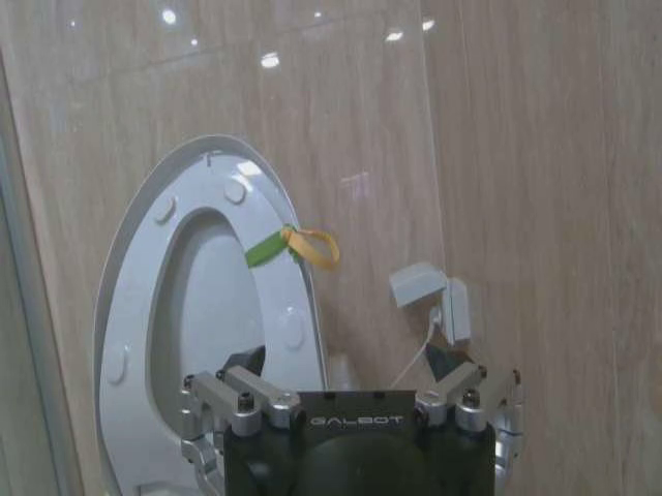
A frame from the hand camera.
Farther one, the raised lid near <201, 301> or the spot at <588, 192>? raised lid near <201, 301>
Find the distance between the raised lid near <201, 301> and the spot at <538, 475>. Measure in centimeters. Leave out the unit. 57.1
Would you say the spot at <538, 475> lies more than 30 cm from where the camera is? Yes.
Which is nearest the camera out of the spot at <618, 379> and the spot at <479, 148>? spot at <618, 379>
